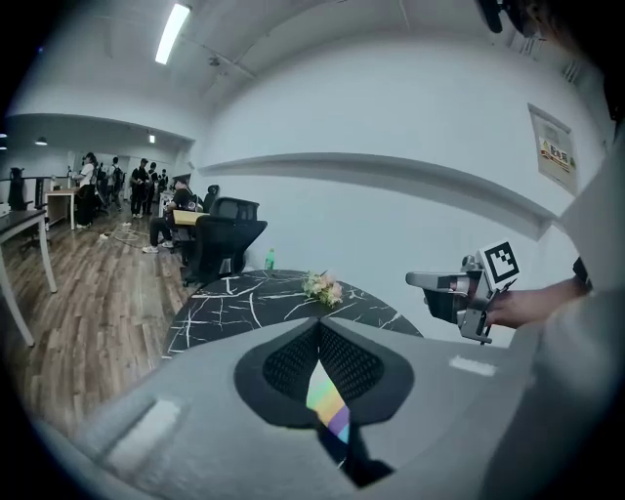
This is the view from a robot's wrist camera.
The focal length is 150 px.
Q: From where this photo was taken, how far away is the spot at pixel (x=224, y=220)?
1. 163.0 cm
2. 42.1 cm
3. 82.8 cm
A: 3. 82.8 cm
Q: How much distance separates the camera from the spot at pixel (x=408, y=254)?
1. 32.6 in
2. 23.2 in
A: 1. 32.6 in
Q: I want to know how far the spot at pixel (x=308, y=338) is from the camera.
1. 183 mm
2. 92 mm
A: 2. 92 mm
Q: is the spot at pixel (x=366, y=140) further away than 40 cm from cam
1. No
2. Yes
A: 2. Yes
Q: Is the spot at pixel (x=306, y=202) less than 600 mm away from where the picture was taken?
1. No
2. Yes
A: 1. No
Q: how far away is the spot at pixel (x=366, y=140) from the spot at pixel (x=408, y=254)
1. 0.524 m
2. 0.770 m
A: 2. 0.770 m
